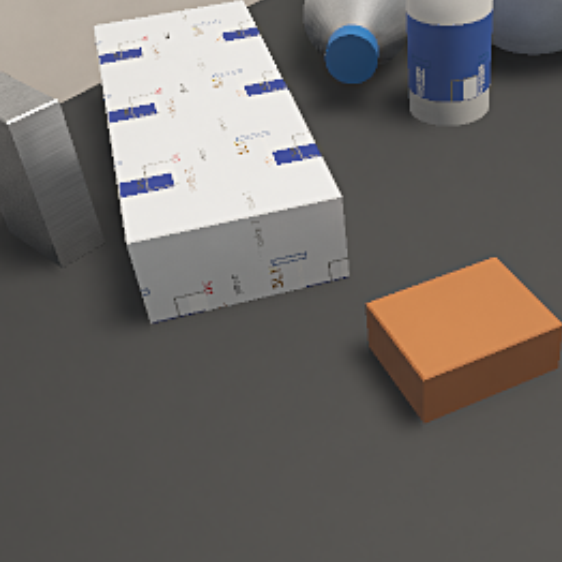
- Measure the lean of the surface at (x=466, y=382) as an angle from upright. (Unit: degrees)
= 0
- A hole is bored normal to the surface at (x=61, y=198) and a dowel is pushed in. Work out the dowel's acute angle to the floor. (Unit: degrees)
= 0
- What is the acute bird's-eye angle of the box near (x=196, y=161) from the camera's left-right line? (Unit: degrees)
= 78
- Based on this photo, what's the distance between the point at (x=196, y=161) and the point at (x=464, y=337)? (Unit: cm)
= 15.6
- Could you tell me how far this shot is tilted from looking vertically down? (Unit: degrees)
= 51
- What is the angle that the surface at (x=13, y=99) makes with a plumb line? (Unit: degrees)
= 90
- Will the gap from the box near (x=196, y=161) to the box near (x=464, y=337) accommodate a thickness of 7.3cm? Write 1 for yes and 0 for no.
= 0
